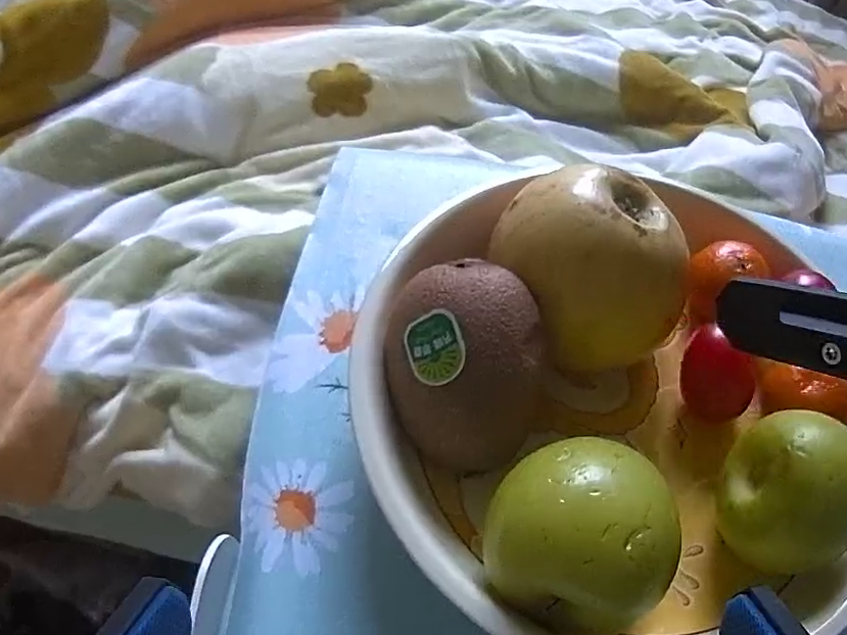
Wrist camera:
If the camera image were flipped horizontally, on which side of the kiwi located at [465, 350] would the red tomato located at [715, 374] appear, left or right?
left
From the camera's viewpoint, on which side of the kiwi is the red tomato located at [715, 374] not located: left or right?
left
